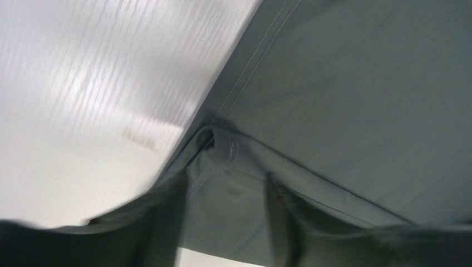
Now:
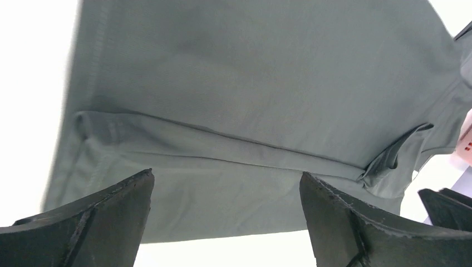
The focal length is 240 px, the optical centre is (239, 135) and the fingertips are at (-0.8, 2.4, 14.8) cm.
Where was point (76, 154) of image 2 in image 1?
[188, 161]
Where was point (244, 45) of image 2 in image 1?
[365, 95]
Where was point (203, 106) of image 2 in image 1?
[307, 143]
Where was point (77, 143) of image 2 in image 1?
[193, 151]
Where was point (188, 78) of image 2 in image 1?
[304, 114]
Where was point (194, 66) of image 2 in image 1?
[314, 105]
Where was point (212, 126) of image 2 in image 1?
[308, 163]
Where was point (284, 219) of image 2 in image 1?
out of view
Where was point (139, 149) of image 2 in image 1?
[240, 169]
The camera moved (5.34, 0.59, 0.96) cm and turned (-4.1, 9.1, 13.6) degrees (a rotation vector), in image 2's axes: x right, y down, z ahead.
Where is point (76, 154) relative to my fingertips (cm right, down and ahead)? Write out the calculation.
In image 1: (188, 161)
Lens distortion: small
Without the rotation = (188, 161) rotated by (4.1, -9.1, -13.6) degrees = (153, 161)
Shift in x = 153 - 76 = 77 px
Pixels from centre = 153 - 239 = -86 px
Depth = (focal length * move right - pixels from centre * move ahead) / shift = (240 * 5.34 - (-86) * 0.96) / 77 = (1281.6 - (-82.56)) / 77 = 1364.16 / 77 = 17.7 cm
Right of the camera ~ -12.2 cm
Down from the camera ~ 1.4 cm
From the fingertips = (right, down, depth) - fingertips = (-12.2, 1.4, 17.7) - (-0.8, 2.4, 14.8) = (-11.4, -1.0, 2.9) cm
Between the fingers? no
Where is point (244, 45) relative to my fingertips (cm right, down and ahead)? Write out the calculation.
In image 1: (365, 95)
Lens distortion: small
Without the rotation = (365, 95) rotated by (4.1, -9.1, -13.6) degrees = (308, 57)
Shift in x = 308 - 244 = 64 px
Pixels from centre = 308 - 239 = 69 px
Depth = (focal length * move right - pixels from centre * move ahead) / shift = (240 * 5.34 - 69 * 0.96) / 64 = (1281.6 - 66.24) / 64 = 1215.36 / 64 = 19.0 cm
Right of the camera = (x - centre x) * depth / focal length = (244 - 239) * 19.0 / 240 = 0.4 cm
Down from the camera = (y - centre y) * depth / focal length = (45 - 135) * 19.0 / 240 = -7.1 cm
From the fingertips = (right, down, depth) - fingertips = (0.4, -7.1, 19.0) - (-0.8, 2.4, 14.8) = (1.2, -9.5, 4.2) cm
Between the fingers? no
